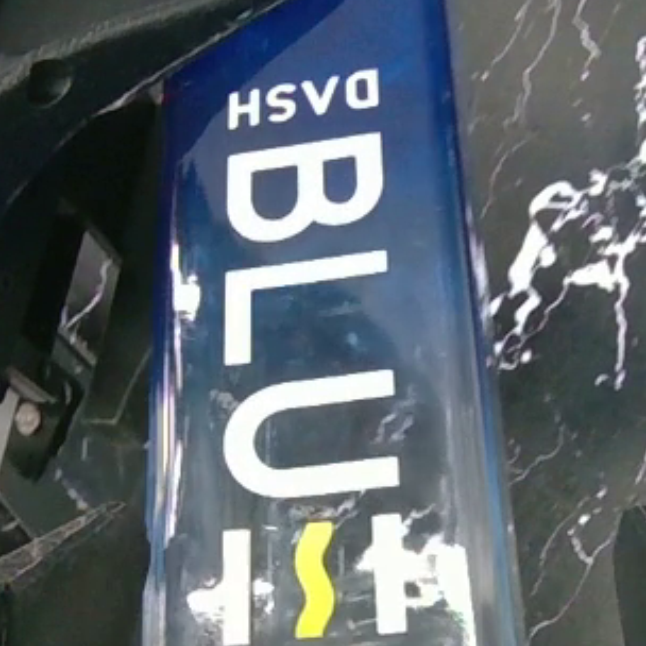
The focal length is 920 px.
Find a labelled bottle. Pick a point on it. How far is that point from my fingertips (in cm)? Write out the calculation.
Where the fingertips would meet: pixel (382, 522), depth ≈ 14.9 cm
Labelled bottle: pixel (332, 621), depth ≈ 14.2 cm
Ahead = object depth - fingertip depth = 14.2 - 14.9 = -0.7 cm
Right of the fingertips ≈ -0.7 cm
Down from the fingertips ≈ 1.5 cm
Distance = √(ahead² + right² + down²) = √((-0.7)² + (-0.7)² + 1.5²) = 1.8 cm
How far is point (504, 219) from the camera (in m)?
0.404
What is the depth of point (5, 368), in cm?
20.4
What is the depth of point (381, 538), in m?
0.146
